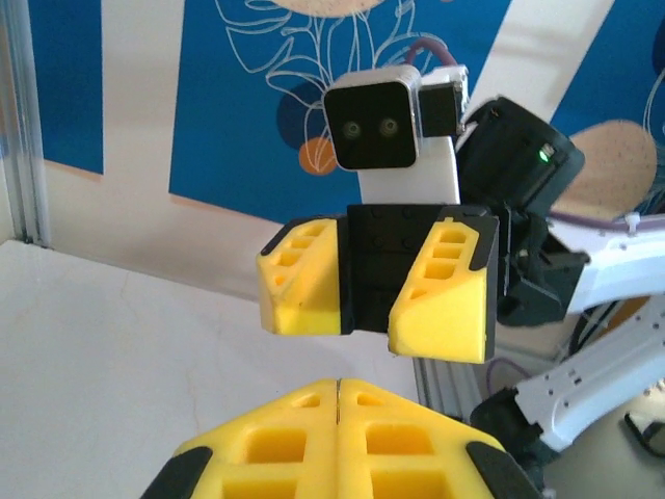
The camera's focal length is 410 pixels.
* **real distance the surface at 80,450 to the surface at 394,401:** 490 mm
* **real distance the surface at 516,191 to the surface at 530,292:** 70 mm
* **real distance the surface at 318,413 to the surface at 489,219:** 123 mm
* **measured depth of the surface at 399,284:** 206 mm
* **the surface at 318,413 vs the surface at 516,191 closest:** the surface at 318,413
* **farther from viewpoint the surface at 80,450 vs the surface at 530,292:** the surface at 80,450
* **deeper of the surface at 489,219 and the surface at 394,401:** the surface at 489,219
